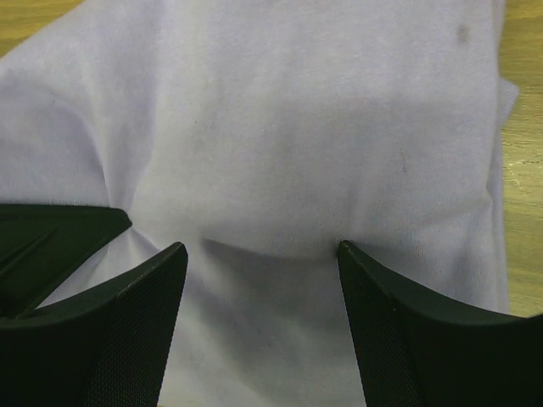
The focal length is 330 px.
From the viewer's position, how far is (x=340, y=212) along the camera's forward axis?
0.143 m

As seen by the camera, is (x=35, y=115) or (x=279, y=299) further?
(x=35, y=115)

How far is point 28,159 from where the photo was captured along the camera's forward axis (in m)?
0.176

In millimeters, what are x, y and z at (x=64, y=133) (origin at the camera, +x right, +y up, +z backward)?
(-114, 39, -180)

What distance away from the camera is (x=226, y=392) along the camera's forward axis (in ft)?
0.550

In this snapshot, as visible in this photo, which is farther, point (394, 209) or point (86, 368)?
point (394, 209)

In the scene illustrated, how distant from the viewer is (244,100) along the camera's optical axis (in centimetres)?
15.4

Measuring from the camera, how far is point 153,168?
170 millimetres

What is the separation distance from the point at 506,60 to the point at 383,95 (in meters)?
0.048

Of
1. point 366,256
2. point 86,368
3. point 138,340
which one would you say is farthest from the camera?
point 366,256

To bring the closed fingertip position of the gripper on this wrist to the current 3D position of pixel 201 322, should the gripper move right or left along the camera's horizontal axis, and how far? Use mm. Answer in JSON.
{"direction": "left", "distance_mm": 31}

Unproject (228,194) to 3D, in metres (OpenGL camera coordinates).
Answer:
(-0.021, 0.005, -0.156)

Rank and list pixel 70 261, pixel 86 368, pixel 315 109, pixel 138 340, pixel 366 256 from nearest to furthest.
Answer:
pixel 86 368 → pixel 138 340 → pixel 366 256 → pixel 315 109 → pixel 70 261

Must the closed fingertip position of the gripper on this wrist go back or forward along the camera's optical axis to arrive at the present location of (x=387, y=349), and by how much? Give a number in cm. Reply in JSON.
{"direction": "back", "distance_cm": 6.1}

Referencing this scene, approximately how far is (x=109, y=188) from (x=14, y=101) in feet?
0.244

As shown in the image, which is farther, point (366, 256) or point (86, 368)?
point (366, 256)

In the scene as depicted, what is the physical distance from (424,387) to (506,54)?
0.430 feet

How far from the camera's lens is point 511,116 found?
0.433 ft

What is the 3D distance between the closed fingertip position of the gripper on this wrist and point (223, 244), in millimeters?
22

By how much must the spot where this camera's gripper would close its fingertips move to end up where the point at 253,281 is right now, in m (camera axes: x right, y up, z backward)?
(-0.004, -0.017, -0.012)

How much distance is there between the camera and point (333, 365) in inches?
6.03

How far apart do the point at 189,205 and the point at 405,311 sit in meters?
0.115

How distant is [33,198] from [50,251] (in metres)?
0.033

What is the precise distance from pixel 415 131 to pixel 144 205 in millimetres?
135

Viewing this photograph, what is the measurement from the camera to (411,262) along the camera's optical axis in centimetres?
14.0

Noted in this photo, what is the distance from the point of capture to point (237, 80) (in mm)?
156

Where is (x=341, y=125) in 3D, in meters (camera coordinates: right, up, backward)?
(0.029, 0.034, -0.143)
